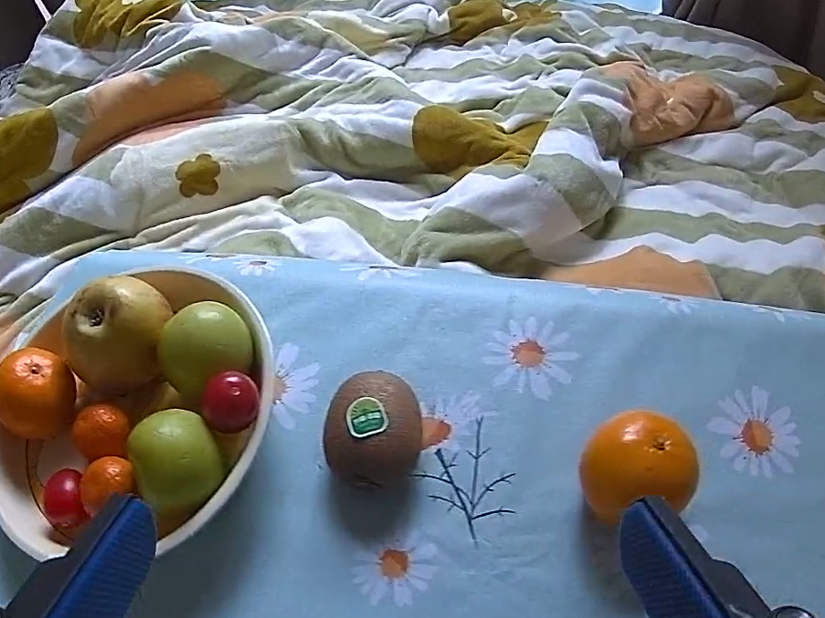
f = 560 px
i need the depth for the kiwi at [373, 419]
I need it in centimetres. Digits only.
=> 26.4
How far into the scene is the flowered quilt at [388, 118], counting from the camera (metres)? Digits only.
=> 0.704
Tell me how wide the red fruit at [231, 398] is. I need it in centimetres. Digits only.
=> 2.9
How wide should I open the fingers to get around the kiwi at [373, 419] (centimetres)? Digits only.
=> 4.7
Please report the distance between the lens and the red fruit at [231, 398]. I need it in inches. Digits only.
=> 10.3
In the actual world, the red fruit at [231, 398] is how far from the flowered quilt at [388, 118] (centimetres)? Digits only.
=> 55.5
